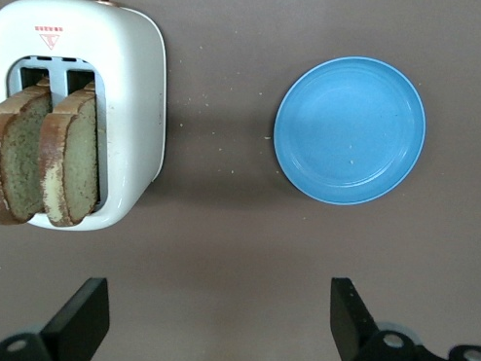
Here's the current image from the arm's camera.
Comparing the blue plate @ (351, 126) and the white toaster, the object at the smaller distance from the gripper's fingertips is the white toaster.
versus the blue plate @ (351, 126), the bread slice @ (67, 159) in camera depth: closer
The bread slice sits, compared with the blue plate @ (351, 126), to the left in the photo.
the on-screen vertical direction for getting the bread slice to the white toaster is up
